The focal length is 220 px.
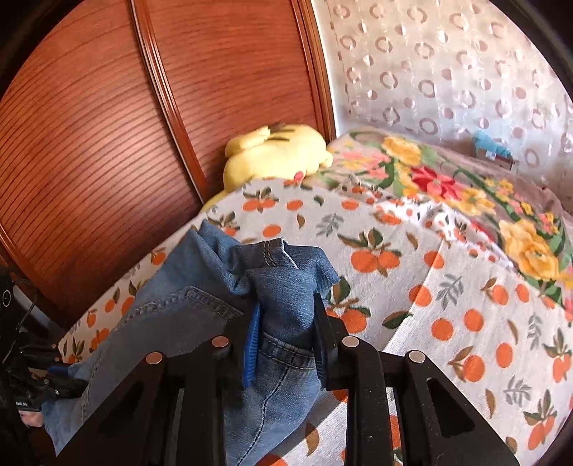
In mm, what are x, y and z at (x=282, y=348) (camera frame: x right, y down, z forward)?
(-1, 53, 100)

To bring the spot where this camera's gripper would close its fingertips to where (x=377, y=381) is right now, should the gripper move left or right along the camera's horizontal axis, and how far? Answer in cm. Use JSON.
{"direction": "right", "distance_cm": 2.8}

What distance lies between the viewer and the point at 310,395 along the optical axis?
0.328 ft

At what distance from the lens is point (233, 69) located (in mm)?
637

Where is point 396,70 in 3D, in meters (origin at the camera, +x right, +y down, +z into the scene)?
(0.793, -1.192, 1.064)

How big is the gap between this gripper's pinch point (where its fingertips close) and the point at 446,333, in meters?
0.14

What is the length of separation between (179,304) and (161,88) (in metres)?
0.69

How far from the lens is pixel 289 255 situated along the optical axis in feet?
0.43

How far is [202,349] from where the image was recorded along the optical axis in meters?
0.07

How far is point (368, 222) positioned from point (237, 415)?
23.2 centimetres

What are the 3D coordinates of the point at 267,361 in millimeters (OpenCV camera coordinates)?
(-8, 60, 100)

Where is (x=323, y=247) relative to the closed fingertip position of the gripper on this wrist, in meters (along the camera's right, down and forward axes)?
(0.042, -0.029, 0.106)

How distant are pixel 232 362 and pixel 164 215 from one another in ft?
2.41

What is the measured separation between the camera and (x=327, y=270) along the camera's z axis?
130mm

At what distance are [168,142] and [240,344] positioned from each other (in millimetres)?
725

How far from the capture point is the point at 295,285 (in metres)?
0.11

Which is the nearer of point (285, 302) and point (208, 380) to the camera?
point (208, 380)

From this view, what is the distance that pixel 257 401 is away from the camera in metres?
0.09

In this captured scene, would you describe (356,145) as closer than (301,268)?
No

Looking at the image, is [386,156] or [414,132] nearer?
[386,156]

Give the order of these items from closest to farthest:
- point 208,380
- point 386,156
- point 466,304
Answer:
1. point 208,380
2. point 466,304
3. point 386,156

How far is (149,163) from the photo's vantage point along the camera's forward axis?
578mm

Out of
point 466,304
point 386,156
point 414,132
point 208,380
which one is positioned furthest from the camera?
point 414,132

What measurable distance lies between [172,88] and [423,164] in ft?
3.24

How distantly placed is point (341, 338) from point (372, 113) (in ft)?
5.86

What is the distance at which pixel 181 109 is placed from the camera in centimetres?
57.4

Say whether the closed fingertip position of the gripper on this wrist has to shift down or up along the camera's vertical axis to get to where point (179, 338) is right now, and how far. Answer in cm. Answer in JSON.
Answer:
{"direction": "down", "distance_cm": 3.1}
